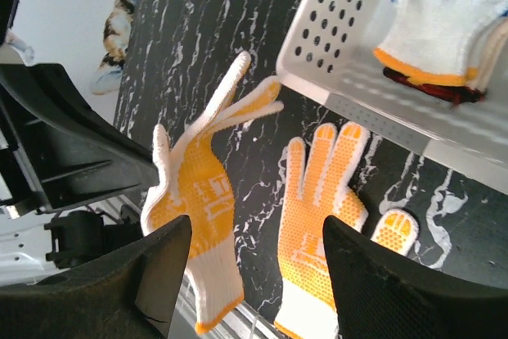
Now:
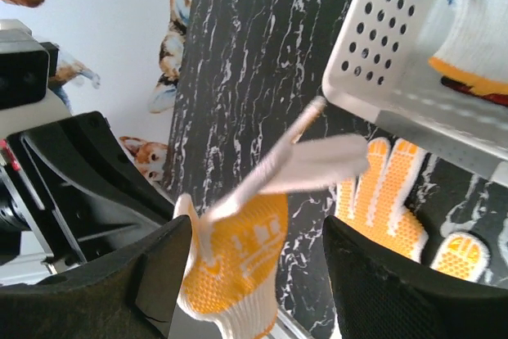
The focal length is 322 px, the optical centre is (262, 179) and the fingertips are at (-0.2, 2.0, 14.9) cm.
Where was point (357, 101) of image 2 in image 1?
[309, 85]
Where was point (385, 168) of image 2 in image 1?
[332, 151]
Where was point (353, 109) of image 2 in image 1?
[305, 91]
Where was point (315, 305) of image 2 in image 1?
[263, 285]
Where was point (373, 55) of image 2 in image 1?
[324, 43]
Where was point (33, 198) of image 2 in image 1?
out of view
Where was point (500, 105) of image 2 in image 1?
[431, 95]
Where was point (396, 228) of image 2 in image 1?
[340, 206]
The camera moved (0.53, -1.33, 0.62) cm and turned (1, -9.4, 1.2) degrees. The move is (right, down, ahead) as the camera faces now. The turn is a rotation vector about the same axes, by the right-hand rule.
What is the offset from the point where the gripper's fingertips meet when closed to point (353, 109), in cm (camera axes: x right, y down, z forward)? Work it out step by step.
Match in image 1: (305, 91)
Lens distortion: small
With the camera's turn undone = (305, 91) rotated by (-1, 9.4, -1.2) degrees = (358, 93)
Parallax in y = 93 − 109 = -16 px
Pixels from centre = 93 − 179 = -86 px
Depth = (focal length × move down − pixels from centre × move ahead) / parallax = (322 × (-1.33) − (-86) × 0.62) / (-16) = (-428.26 − (-53.32)) / (-16) = -374.94 / (-16) = 23.4 cm
Right of the camera = (x − centre x) × depth / focal length = (353 − 262) × 23.4 / 322 = 6.6 cm
Down from the camera = (y − centre y) × depth / focal length = (109 − 179) × 23.4 / 322 = -5.1 cm
From the fingertips = (right, down, depth) − fingertips = (6.6, -5.1, 23.4) − (-0.2, 2.0, 14.9) = (6.8, -7.1, 8.5) cm
If I closed now, would that point be between the fingertips? no
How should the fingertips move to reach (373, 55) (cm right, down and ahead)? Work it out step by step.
Match in image 1: (324, 43)
Lens distortion: small
With the camera's turn undone = (324, 43) rotated by (-1, 9.4, -1.2) degrees = (377, 42)
Parallax in y = 42 − 55 = -13 px
Pixels from centre = 42 − 179 = -137 px
Depth = (focal length × move down − pixels from centre × move ahead) / parallax = (322 × (-1.33) − (-137) × 0.62) / (-13) = (-428.26 − (-84.94)) / (-13) = -343.32 / (-13) = 26.4 cm
Right of the camera ≈ 9.2 cm
Down from the camera ≈ -10.3 cm
From the fingertips = (right, down, depth) − fingertips = (9.2, -10.3, 26.4) − (-0.2, 2.0, 14.9) = (9.4, -12.3, 11.5) cm
If I closed now, would that point be between the fingertips? no
